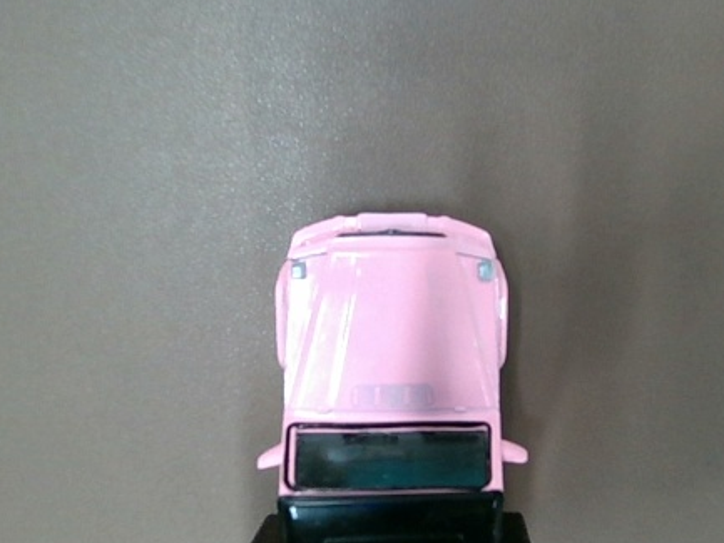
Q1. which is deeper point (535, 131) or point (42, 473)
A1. point (42, 473)

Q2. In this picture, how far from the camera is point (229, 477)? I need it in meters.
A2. 0.175 m

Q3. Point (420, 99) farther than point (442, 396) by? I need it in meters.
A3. 0.025 m

